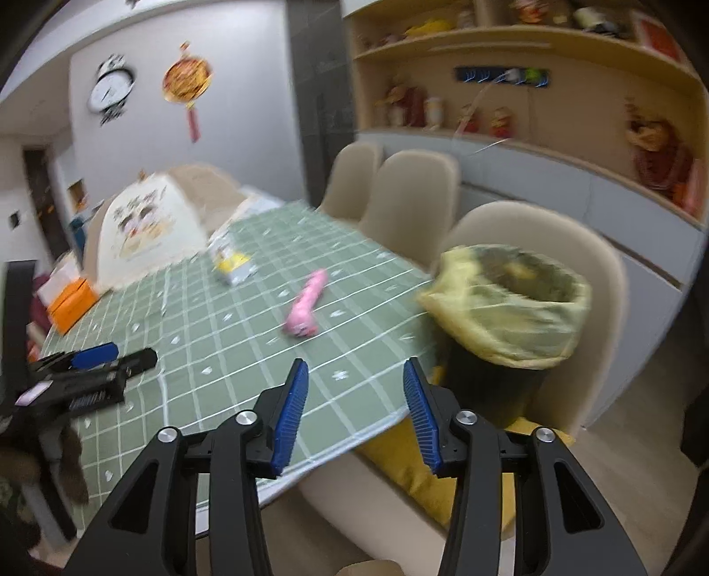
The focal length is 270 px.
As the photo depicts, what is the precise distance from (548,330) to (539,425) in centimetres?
29.6

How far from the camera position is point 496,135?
0.929 m

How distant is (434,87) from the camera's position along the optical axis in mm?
1092

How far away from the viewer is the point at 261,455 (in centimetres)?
6.5

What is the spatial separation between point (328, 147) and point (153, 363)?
6.129 ft

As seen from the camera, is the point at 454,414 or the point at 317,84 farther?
the point at 317,84

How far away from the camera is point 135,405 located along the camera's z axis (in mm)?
263

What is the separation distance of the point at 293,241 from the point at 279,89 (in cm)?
193.4

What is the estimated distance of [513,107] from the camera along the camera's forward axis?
82.3 cm

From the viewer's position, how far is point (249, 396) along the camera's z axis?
286mm

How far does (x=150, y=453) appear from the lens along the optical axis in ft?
0.172

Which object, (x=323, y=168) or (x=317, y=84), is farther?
(x=323, y=168)

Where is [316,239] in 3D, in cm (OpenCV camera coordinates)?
(-8.6, -13.1, 59.8)

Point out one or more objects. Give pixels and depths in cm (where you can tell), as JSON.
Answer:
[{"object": "green checked tablecloth", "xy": [230, 355], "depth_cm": 33.8}, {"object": "orange box", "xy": [71, 306]}, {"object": "pink wrapper", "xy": [306, 306], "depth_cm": 36.2}, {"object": "yellow liner", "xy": [509, 306], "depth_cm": 26.5}, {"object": "white domed food cover", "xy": [146, 226], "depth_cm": 56.1}]

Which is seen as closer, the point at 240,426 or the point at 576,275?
the point at 240,426

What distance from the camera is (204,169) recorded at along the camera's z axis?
80.4 cm

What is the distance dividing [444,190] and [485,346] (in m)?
0.765

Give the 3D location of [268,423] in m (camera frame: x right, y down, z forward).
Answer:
(-0.028, 0.040, 0.078)
